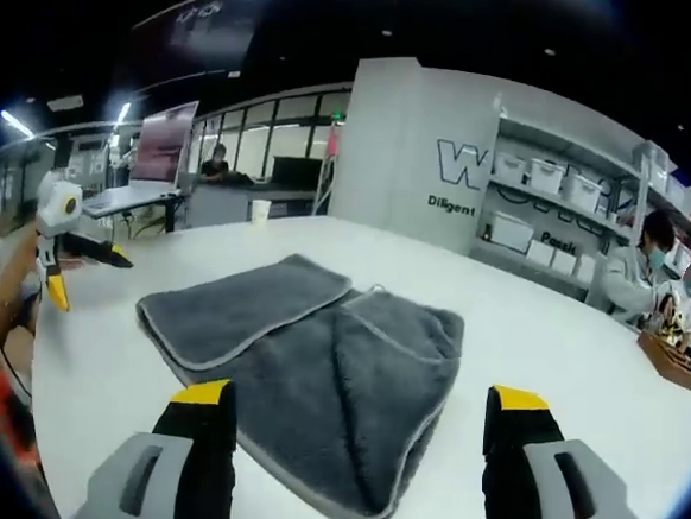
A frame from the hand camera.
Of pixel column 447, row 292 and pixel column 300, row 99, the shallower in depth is pixel column 447, row 292.
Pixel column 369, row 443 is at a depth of 15 cm.
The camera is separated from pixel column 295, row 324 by 32 cm.
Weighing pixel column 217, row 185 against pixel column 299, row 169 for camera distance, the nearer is pixel column 217, row 185.
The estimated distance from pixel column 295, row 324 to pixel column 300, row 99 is 456 cm.
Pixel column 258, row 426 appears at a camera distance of 17 cm.
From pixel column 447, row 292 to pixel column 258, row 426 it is 49 cm.
